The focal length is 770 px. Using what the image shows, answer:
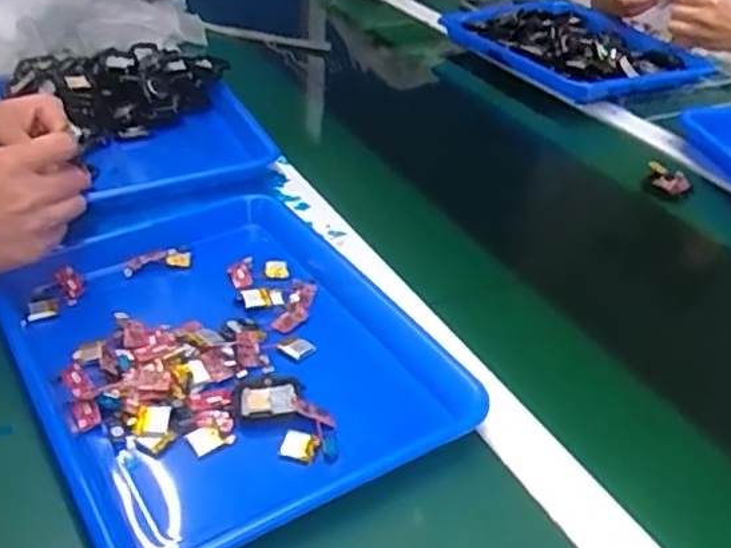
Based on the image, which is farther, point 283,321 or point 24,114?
point 24,114

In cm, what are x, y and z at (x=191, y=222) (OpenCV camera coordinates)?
(-15.0, -4.5, 67.1)

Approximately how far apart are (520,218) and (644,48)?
1.208ft

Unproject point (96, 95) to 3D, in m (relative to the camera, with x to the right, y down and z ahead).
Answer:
(-0.290, -0.193, 0.841)

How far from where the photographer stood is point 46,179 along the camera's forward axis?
0.543 meters

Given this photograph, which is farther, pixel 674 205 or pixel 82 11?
pixel 82 11

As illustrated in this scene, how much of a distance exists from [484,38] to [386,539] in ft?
2.649

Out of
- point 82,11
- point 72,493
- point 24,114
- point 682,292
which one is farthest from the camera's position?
point 682,292

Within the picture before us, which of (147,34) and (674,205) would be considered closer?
(674,205)

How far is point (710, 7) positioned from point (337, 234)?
617 mm

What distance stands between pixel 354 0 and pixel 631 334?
0.754 m

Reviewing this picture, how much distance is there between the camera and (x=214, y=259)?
0.645 meters

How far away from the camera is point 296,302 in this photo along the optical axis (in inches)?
23.28

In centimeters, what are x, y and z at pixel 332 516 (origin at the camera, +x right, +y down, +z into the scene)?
(-1.8, 13.4, 42.5)

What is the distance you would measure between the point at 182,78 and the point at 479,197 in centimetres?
68.1

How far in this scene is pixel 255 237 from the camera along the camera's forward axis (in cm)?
68.2

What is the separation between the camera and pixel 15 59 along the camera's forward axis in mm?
876

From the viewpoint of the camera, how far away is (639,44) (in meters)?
1.050

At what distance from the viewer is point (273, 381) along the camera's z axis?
20.46 inches

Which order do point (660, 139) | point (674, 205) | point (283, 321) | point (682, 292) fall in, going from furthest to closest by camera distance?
1. point (682, 292)
2. point (660, 139)
3. point (674, 205)
4. point (283, 321)

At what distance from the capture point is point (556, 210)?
127.1cm

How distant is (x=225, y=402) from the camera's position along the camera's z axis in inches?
19.83

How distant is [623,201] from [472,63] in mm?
331
